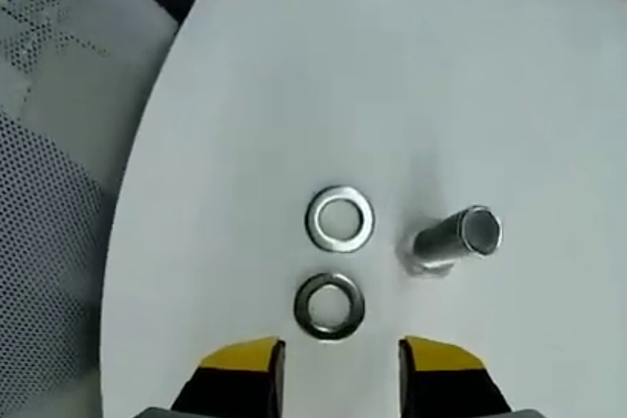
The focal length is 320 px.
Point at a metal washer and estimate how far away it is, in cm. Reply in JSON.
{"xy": [344, 192], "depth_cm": 17.3}
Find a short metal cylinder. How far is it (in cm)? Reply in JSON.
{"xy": [466, 234], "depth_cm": 10.2}
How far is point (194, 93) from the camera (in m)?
0.19
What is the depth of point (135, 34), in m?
0.18
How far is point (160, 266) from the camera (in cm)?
16.4
